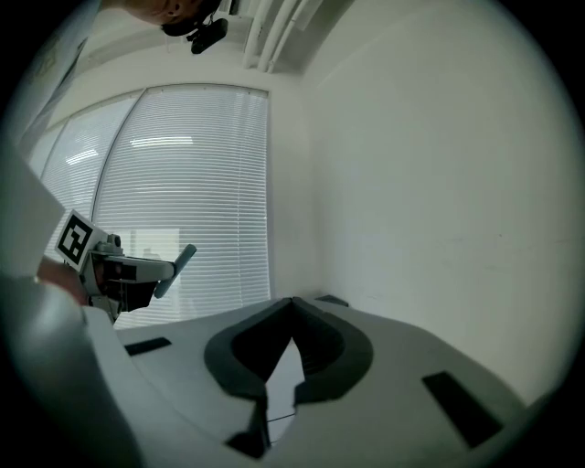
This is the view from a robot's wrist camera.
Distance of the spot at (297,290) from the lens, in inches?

29.0

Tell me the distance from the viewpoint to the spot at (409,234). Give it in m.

0.338

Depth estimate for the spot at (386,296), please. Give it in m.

0.401

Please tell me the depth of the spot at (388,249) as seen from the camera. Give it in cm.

40.8

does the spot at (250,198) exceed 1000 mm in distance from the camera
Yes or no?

No.

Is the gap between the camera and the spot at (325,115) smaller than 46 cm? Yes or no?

No.

